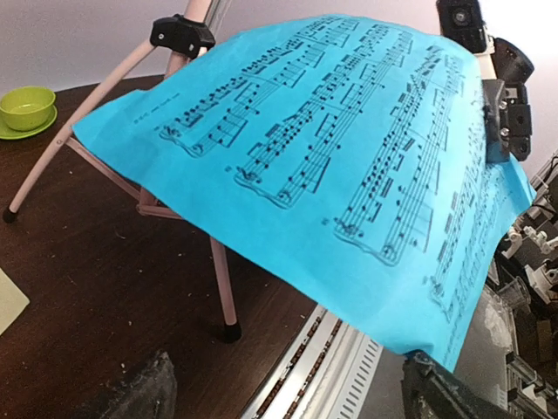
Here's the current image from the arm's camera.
The estimated depth of the point at (339,239) from the camera is 0.097 m.
The estimated depth of the point at (457,179) from the camera is 0.110 m.
The estimated depth of the point at (271,212) from the camera is 0.102 m.
The estimated depth of the point at (72,168) from the camera is 0.383 m.
The estimated depth of the point at (492,277) from the camera is 0.806 m.
The estimated depth of the point at (200,154) from the camera is 0.115 m.
Looking through the camera, the point at (494,288) is about 0.765 m away.
A straight line from the point at (457,179) to the point at (494,288) would be 0.919 m long.
